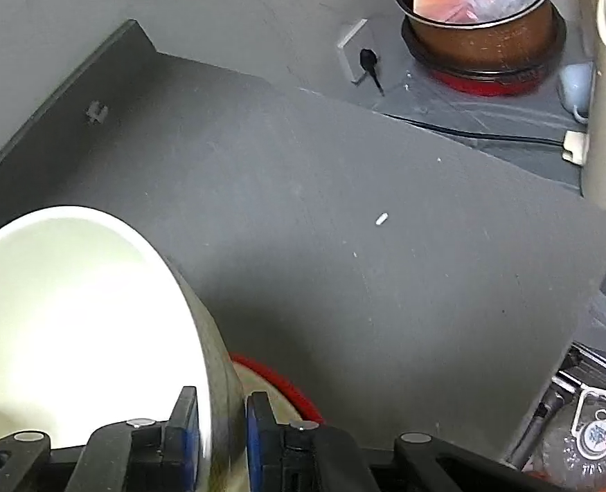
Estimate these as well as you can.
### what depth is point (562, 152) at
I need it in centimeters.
Approximately 58.8 centimeters.

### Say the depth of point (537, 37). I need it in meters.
It's about 0.595 meters away.

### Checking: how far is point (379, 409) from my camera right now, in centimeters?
26.8 centimeters from the camera.

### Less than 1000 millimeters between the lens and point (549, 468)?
yes

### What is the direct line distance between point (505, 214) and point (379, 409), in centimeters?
~14.1 centimeters

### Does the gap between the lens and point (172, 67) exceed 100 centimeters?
no

